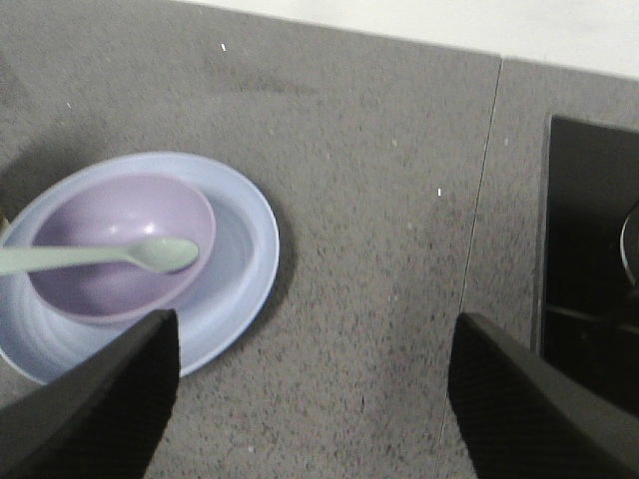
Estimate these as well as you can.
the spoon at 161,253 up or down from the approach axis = down
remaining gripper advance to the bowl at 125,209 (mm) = 290
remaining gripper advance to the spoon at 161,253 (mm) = 259
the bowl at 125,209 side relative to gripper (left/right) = left
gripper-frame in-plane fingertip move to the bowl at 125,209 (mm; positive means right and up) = (-158, -67)
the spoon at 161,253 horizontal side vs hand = left
